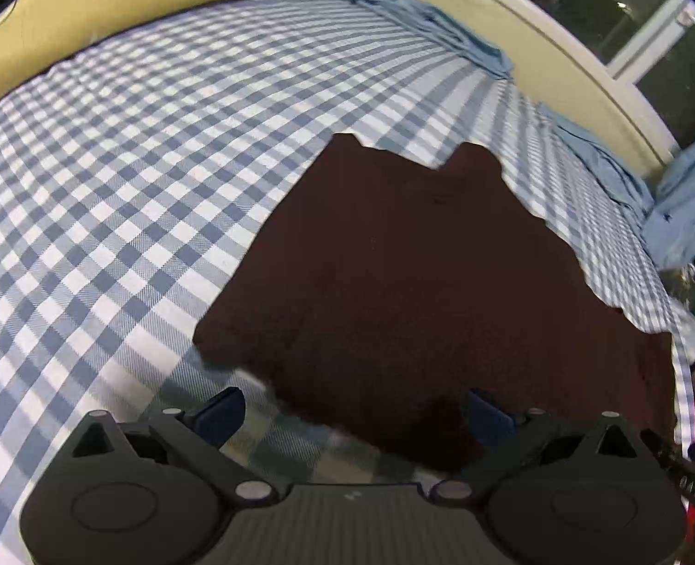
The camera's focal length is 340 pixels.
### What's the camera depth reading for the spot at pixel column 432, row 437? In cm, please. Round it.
19 centimeters

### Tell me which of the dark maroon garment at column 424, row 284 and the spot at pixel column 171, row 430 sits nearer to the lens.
the spot at pixel column 171, row 430

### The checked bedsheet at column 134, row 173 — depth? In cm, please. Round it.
22 centimeters

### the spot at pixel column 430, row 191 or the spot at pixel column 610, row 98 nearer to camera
the spot at pixel column 430, row 191

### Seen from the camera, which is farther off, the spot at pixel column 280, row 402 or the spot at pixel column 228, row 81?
the spot at pixel column 228, row 81

